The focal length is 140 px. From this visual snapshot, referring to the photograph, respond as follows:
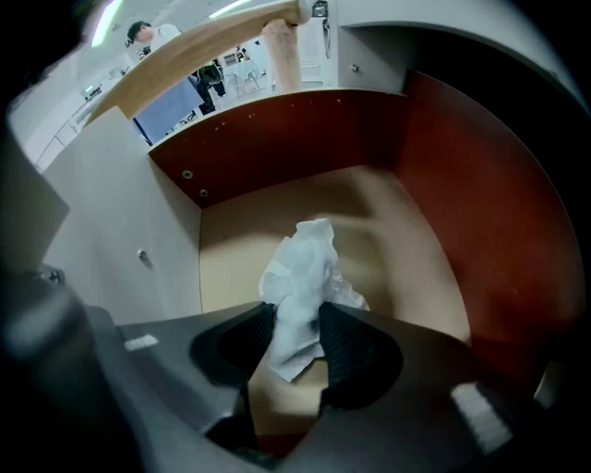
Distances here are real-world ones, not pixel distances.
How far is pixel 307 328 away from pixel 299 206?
114mm

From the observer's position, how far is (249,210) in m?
0.154

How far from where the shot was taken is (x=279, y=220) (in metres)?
0.145

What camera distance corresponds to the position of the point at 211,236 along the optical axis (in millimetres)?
150

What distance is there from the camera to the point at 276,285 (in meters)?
0.096

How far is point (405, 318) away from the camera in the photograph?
0.097 meters

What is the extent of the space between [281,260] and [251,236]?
58 mm

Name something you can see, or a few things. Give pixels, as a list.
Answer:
- open drawer [388,223]
- crumpled white paper [300,278]

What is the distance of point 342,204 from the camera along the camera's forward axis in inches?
5.64

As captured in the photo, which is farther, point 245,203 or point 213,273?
point 245,203

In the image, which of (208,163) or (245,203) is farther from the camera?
(245,203)

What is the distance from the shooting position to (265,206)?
0.503 feet

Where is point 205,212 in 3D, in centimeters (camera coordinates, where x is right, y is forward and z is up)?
(-12.3, 16.5, 2.9)

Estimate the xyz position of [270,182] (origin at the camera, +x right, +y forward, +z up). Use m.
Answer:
(-0.033, 0.159, 0.061)

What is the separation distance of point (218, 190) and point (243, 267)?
0.316 feet

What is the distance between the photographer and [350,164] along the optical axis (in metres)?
0.159
